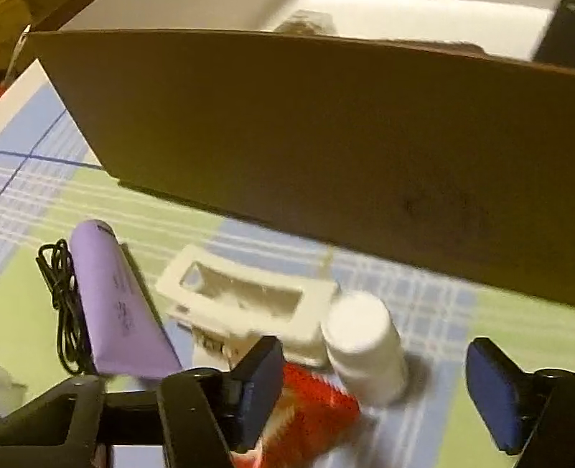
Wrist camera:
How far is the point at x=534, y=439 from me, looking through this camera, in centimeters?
Roughly 6.9 centimeters.
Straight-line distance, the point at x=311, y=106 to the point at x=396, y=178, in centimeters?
Roughly 4.2 centimeters.
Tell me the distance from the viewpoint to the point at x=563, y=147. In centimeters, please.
Roughly 14.5 centimeters.
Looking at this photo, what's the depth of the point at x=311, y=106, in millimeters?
Roughly 192 millimeters.
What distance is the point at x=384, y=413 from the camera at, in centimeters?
Roughly 20.5 centimeters.
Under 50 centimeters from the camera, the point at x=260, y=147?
Yes.
